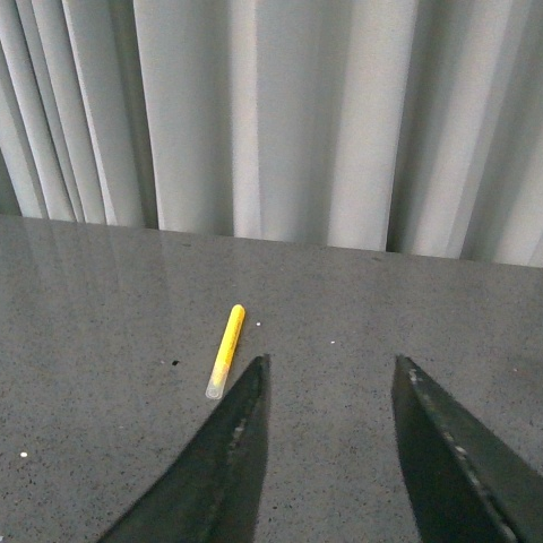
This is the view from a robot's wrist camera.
How far is the yellow-green pen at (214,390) from my fingertips in mm?
=> 333
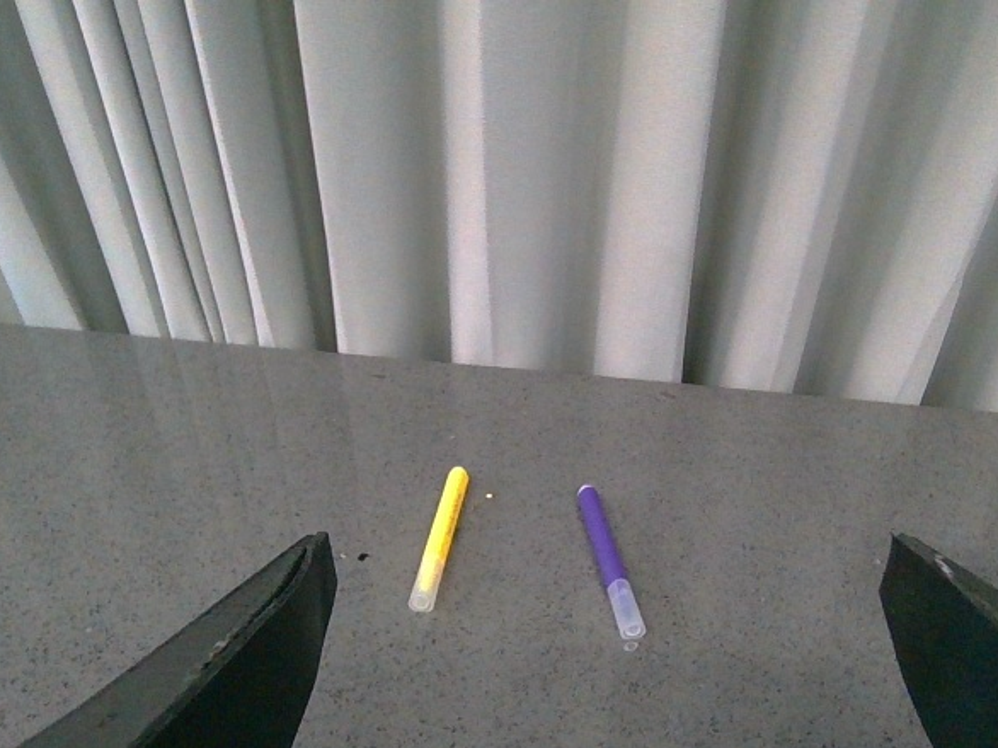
How far is the purple pen at (613,575) from my fingertips in mm?
=> 341
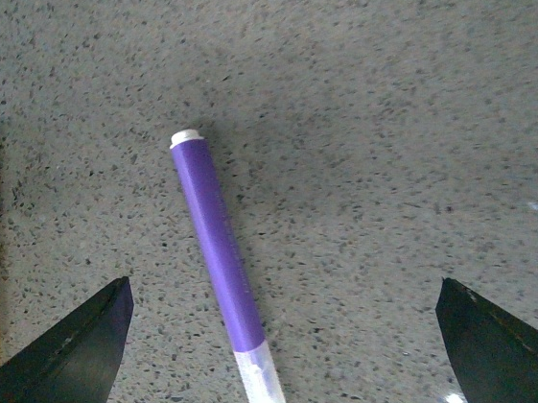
How far is the purple pen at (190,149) from my fingertips in mm?
=> 79
